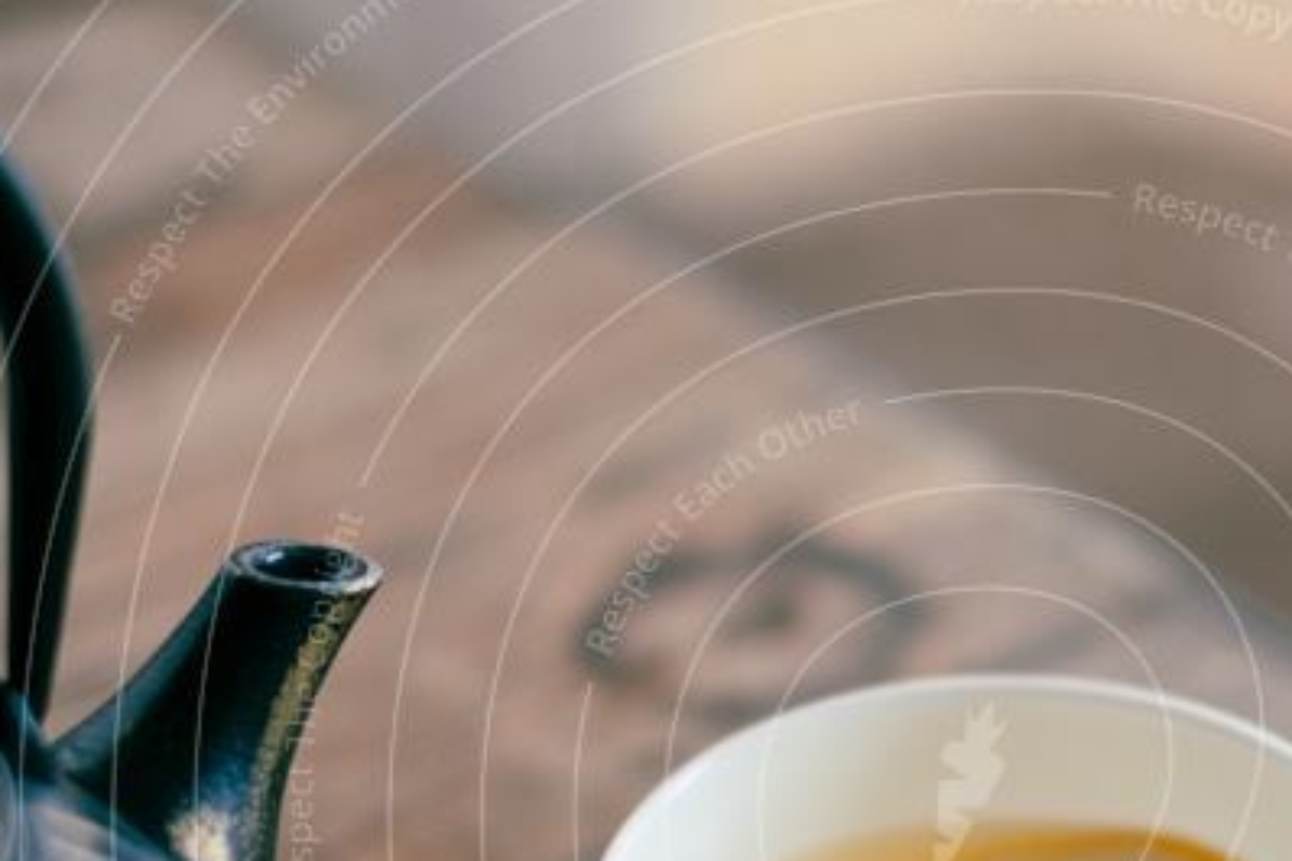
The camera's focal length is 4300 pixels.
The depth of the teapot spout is 48.7 cm.
